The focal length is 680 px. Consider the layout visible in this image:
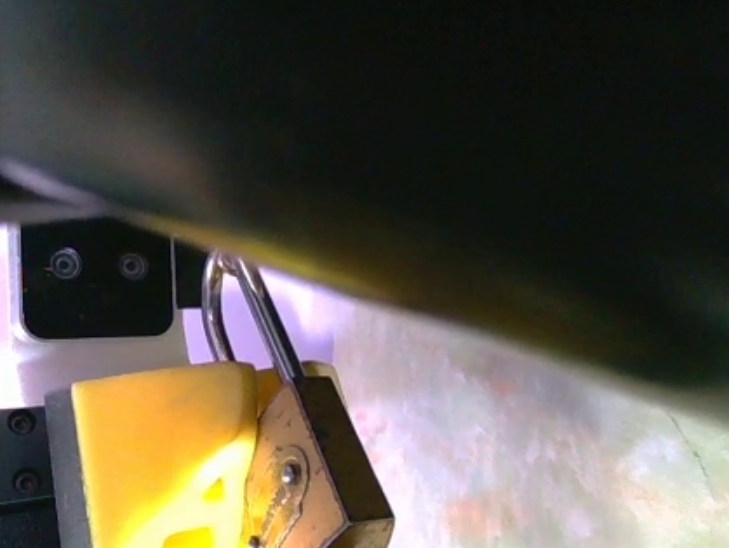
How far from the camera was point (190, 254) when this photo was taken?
198 millimetres

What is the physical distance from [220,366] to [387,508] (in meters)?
0.038

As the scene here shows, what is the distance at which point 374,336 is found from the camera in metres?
0.518

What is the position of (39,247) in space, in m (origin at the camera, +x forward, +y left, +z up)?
(0.175, 0.086, 0.007)

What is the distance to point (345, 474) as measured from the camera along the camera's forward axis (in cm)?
9.2

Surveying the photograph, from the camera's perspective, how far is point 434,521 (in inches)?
14.22

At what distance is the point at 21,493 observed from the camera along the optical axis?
0.495 feet

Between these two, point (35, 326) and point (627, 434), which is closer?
point (35, 326)

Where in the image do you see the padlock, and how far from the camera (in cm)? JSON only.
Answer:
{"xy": [324, 472], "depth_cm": 9.2}

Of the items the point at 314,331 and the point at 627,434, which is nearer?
the point at 627,434

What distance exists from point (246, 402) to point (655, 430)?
0.400 feet

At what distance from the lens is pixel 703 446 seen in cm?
16.2

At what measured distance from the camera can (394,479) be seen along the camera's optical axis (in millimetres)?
450

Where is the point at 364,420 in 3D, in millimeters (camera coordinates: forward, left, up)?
(546, 0, -119)

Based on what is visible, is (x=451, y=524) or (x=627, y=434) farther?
(x=451, y=524)

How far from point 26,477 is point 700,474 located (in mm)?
161

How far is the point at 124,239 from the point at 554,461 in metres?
0.159

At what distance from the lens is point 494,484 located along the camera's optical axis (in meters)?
0.283
